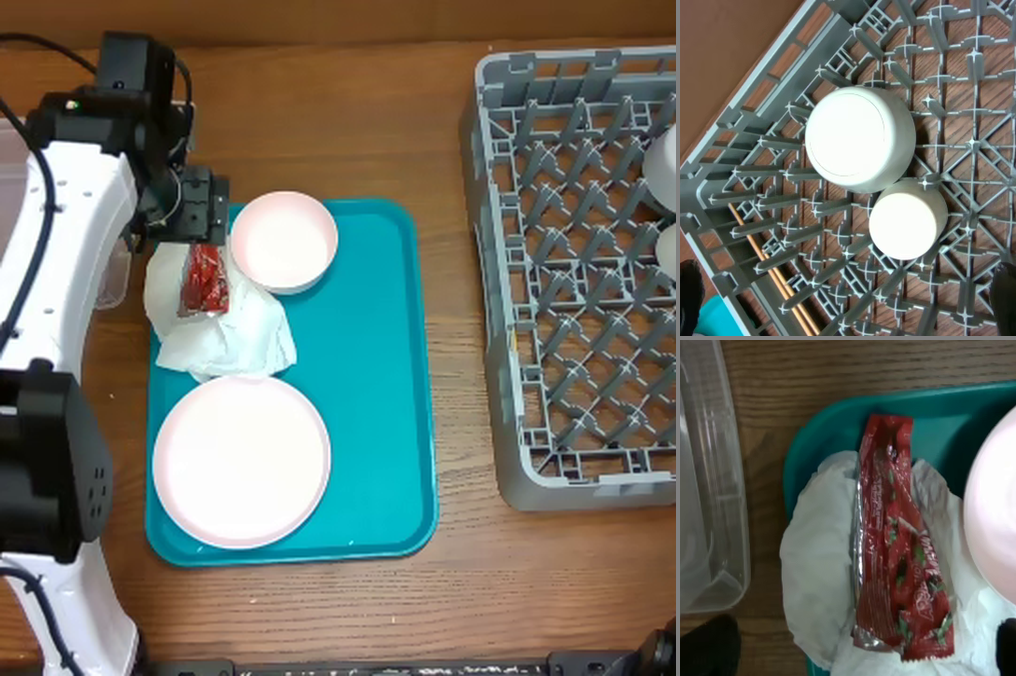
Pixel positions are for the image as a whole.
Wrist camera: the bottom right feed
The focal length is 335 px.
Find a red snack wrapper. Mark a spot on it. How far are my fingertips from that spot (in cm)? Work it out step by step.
Where the fingertips would meet: pixel (866, 632), depth ~ 9.5 cm
Red snack wrapper: pixel (894, 543), depth ~ 19.0 cm
Forward = object depth - fingertip depth = 19.0 - 9.5 = 9.5 cm
Right of the fingertips ~ 1.5 cm
Down from the fingertips ~ -1.7 cm
Total distance = sqrt(forward**2 + right**2 + down**2) = sqrt(9.5**2 + 1.5**2 + (-1.7)**2) = 9.8 cm
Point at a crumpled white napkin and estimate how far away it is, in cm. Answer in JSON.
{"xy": [818, 574], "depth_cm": 19.2}
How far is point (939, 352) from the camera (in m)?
0.191
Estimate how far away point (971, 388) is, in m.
0.178
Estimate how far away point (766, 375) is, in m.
0.195
